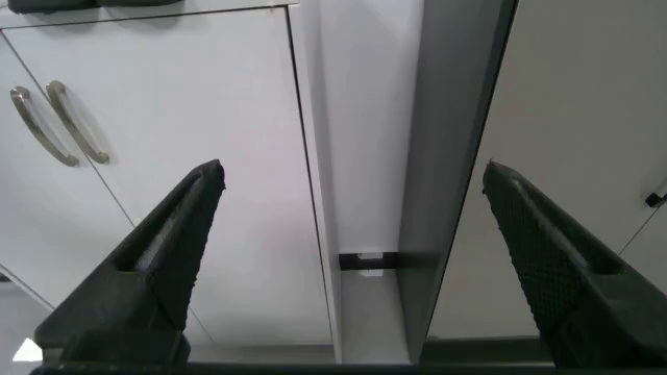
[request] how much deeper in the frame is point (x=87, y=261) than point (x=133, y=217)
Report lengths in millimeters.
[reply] 100 mm.
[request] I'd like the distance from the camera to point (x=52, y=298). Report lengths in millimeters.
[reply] 740 mm.
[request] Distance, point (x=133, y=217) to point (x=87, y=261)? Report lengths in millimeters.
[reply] 204 mm.
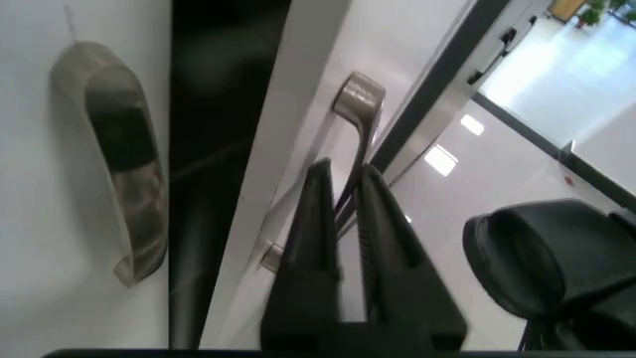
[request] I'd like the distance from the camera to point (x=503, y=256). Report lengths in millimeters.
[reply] 243 mm.
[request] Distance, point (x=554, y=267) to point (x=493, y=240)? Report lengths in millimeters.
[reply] 42 mm.
